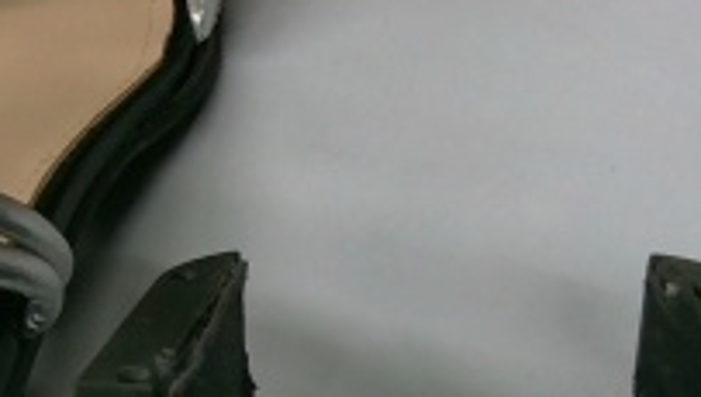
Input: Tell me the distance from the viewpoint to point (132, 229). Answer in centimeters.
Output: I'd say 17 cm.
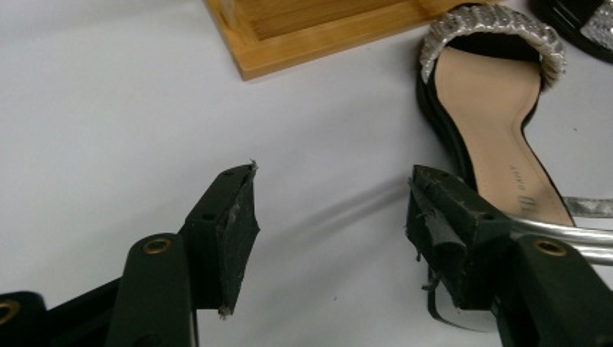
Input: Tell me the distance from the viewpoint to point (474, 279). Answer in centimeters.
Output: I'd say 7 cm.
